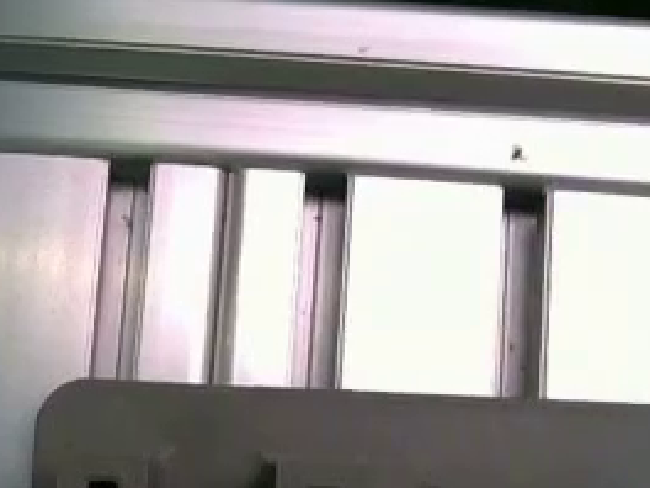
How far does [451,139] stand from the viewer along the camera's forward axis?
20.4 cm

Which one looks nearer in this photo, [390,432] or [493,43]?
[390,432]

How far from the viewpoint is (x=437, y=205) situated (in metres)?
0.200

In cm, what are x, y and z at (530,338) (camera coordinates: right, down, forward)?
(4.0, 1.9, 19.8)

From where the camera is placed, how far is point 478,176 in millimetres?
203

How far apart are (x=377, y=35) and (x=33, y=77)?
7.0cm

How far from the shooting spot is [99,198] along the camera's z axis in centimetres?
19.2

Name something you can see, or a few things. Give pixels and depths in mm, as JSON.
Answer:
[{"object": "light grey tray", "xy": [589, 457], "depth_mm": 187}]

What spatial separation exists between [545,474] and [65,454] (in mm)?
90

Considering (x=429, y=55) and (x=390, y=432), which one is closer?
(x=390, y=432)

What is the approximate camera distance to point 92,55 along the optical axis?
0.198 meters

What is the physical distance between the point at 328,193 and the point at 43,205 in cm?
5.7

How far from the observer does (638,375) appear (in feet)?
0.648

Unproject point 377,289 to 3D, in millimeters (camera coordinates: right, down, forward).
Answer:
(10, 9, 195)

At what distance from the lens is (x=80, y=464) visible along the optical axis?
157 millimetres

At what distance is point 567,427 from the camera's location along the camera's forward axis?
0.187 metres
